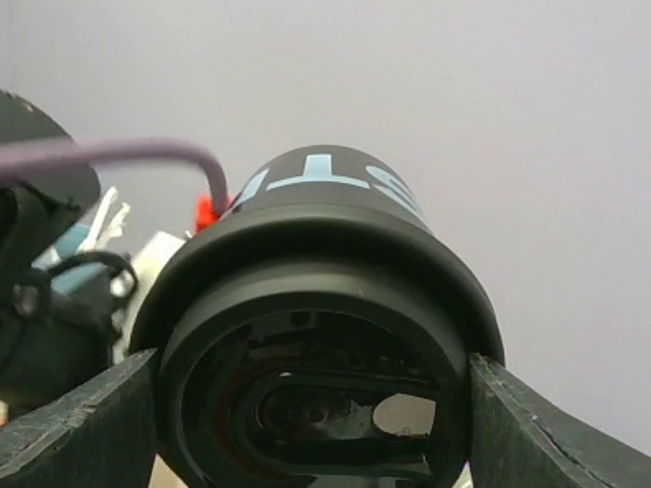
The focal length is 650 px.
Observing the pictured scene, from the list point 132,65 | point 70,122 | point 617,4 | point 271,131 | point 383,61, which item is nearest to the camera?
point 617,4

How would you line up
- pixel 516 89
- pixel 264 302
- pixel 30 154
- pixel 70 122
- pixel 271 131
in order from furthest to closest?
pixel 70 122, pixel 271 131, pixel 516 89, pixel 30 154, pixel 264 302

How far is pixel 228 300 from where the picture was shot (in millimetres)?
128

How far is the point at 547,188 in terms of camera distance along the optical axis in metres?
0.674

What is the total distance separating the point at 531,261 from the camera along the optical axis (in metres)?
0.707

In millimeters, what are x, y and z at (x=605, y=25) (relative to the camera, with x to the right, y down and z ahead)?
(258, -200, 605)

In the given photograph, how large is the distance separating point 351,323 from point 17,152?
0.473 ft

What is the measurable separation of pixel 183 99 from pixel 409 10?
1.073ft

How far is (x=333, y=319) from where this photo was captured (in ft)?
0.438

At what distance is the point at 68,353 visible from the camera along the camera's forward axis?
0.289 meters

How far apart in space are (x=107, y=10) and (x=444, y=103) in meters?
0.470

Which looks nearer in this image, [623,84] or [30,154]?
[30,154]

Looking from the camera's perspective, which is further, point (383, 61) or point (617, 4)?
point (383, 61)

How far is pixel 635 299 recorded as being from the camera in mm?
666

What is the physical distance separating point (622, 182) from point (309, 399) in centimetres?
58.4

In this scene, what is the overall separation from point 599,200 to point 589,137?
0.210 feet

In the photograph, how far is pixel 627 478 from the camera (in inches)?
3.00

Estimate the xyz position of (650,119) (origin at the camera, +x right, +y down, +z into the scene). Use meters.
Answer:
(0.304, -0.116, 0.609)

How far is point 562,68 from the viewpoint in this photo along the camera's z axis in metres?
0.632

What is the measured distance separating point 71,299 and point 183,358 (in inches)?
7.52

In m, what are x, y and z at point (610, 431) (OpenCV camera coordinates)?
(0.330, 0.216, 0.728)

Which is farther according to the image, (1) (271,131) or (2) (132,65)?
(2) (132,65)

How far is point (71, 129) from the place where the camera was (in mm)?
979
